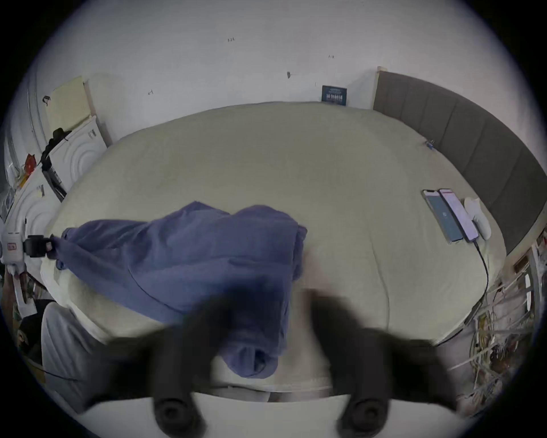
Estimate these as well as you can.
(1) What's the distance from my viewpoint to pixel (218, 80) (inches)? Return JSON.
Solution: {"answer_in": 29.3}
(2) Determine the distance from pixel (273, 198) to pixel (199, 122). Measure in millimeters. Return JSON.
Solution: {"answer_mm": 675}
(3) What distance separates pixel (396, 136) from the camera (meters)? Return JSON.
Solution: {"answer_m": 0.441}
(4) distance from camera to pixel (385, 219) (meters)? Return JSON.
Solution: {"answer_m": 0.235}
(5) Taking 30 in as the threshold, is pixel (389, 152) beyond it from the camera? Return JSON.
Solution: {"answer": false}
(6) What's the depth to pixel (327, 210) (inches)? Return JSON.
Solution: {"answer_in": 9.9}
